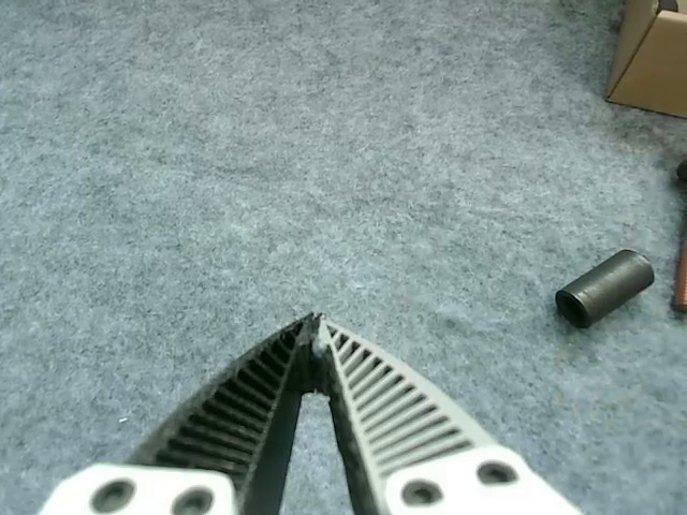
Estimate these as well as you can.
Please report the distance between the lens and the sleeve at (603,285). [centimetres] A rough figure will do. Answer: about 19 cm
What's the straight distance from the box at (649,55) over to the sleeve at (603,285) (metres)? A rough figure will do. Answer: about 0.11 m
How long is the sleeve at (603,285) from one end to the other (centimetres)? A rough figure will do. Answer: about 4 cm
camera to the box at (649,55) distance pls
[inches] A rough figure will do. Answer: about 8 in
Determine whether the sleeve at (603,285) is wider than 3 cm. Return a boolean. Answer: false
